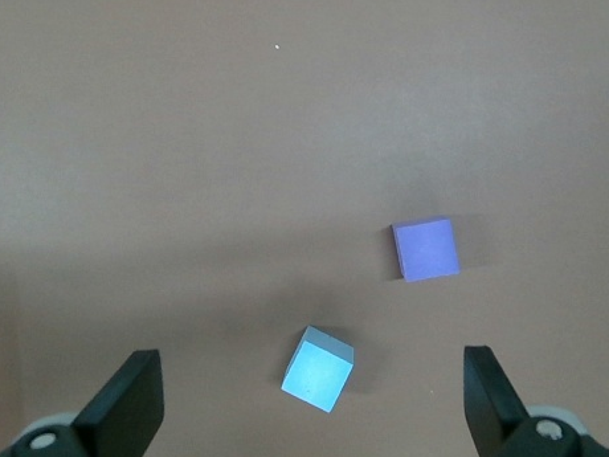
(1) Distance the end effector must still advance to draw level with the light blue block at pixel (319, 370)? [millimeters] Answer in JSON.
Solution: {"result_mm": 370}
